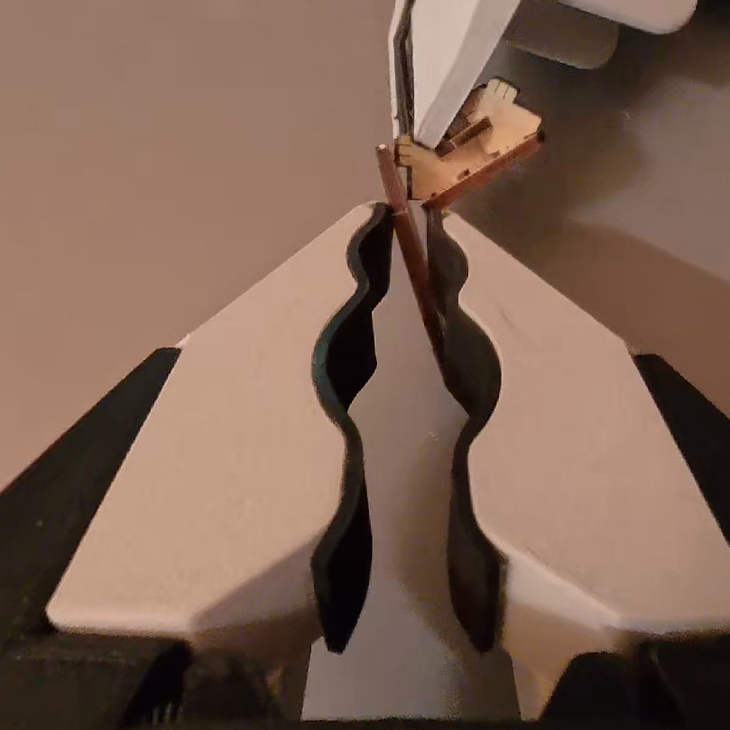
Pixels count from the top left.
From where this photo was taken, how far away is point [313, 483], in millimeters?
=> 79 mm
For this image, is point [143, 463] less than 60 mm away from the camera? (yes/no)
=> no
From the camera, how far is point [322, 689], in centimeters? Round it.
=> 17 cm
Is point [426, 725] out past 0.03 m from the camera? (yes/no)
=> yes
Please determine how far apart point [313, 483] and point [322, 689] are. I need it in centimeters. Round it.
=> 10 cm
